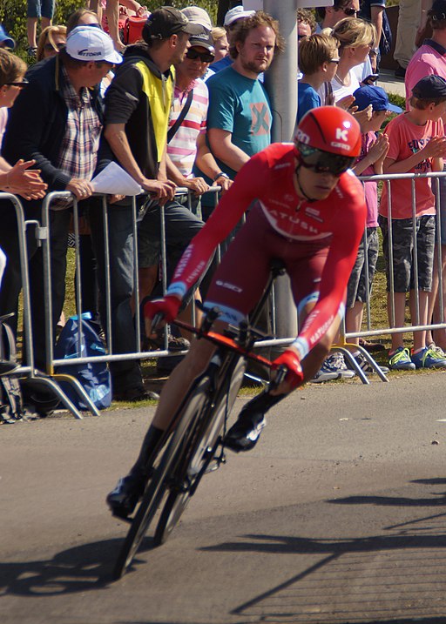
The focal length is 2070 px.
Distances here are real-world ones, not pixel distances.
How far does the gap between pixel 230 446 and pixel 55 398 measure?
596 centimetres

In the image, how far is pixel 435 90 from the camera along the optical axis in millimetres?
18484

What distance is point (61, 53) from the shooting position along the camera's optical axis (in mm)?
14914

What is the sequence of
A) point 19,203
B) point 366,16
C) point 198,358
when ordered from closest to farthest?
point 198,358, point 19,203, point 366,16

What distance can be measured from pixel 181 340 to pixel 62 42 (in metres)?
2.83

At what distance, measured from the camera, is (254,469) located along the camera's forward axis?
13.1 metres

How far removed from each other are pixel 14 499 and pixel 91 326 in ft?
14.2

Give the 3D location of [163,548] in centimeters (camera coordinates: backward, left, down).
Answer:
(-1038, 30, 119)

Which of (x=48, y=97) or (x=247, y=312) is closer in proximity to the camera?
(x=247, y=312)

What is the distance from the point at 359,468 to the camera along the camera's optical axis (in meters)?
13.2

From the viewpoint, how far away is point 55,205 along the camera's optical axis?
15.2 meters

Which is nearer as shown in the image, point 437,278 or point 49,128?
point 49,128

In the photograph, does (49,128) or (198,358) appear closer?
(198,358)

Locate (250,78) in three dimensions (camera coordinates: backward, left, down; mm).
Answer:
(-16828, -223, -1895)

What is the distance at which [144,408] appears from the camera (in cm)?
1576

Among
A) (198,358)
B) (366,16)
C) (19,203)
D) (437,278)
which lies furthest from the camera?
(366,16)

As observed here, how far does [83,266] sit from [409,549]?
24.7ft

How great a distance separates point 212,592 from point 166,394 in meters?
1.11

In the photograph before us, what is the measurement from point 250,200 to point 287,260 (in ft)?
1.66

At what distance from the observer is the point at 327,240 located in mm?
10922

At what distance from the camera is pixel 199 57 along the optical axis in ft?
54.4

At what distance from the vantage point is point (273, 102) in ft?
56.5

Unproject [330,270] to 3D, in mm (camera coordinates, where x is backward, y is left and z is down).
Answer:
(-9914, -514, -200)
